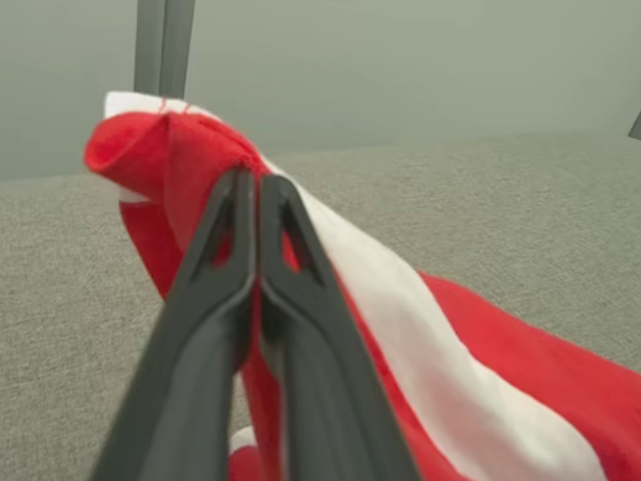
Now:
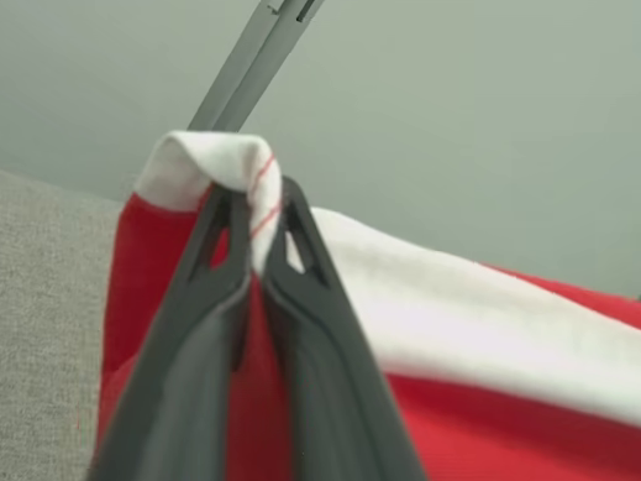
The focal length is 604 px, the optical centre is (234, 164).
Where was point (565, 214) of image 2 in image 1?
[562, 10]
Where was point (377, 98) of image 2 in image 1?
out of view
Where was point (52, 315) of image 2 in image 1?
out of view
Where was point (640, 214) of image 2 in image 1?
out of view
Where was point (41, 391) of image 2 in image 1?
out of view
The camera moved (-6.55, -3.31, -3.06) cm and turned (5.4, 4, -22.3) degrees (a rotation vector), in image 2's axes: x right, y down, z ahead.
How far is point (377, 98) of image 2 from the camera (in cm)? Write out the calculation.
Match in image 1: out of view, so can't triangulate
Estimated depth: about 70.0 cm
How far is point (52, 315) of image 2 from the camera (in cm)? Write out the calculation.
Match in image 1: out of view, so can't triangulate
Estimated depth: about 26.6 cm
